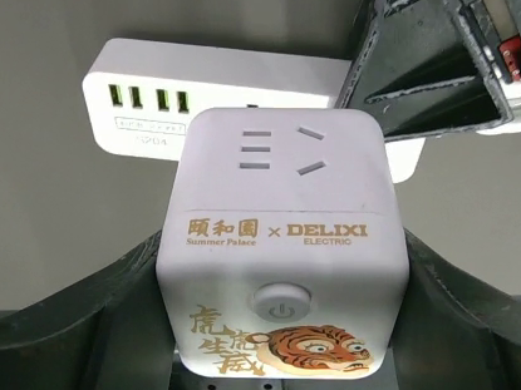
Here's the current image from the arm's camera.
Drawing a vertical divider line midway between the white tiger-printed cube plug and the long white power strip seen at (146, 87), which side of it is the white tiger-printed cube plug on, right or left? Answer: right
If y counts upward from the bottom of the image, does min(y of the long white power strip, y of the white tiger-printed cube plug) equal the y of the long white power strip? Answer: no
If a robot cleared objects in order of distance from the camera, nearest first, would the long white power strip be cleared before the white tiger-printed cube plug? Answer: no
To get the white tiger-printed cube plug sharp after focusing on the long white power strip, would the focus have to move farther out? Answer: no
Suppose the white tiger-printed cube plug is moved to where the long white power strip now sits. Which way does it go in the image, left or right? Answer: left
Calling sorted(objects, key=lambda o: o.y) on pixel coordinates with y pointing down, which is first, the white tiger-printed cube plug or the long white power strip? Answer: the long white power strip
